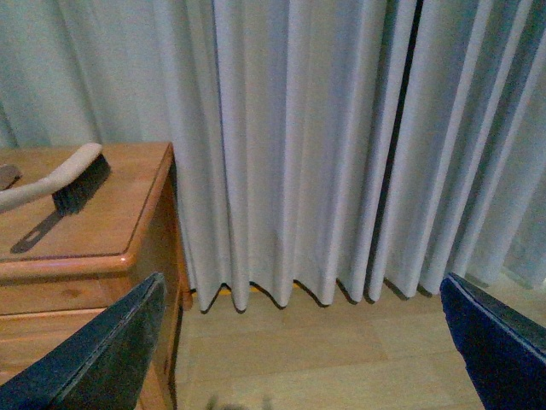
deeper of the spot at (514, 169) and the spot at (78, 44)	spot at (514, 169)
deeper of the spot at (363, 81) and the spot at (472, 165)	spot at (472, 165)
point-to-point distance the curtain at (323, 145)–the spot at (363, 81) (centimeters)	16.8
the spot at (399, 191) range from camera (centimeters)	84.3
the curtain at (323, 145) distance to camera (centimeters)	79.4
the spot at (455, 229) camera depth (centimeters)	90.2
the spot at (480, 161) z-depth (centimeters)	84.3
